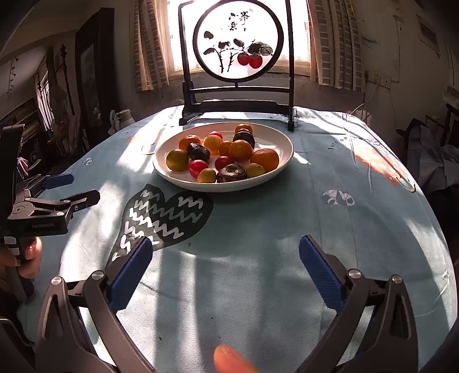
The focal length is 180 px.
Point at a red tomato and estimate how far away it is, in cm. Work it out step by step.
Position in the image: (196, 166)
Edges: (190, 173), (203, 160)
Size in the image = √((203 − 190)² + (173 − 160)²) = 18 px
True size ≈ 2.9 cm
Distance = focal length × true size / size in the image = 180 × 2.9 / 18 = 29.0 cm
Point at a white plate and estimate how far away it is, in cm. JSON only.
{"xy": [266, 136], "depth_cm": 37.1}
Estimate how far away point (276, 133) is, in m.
0.353
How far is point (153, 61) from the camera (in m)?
0.969
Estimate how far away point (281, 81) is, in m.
0.938
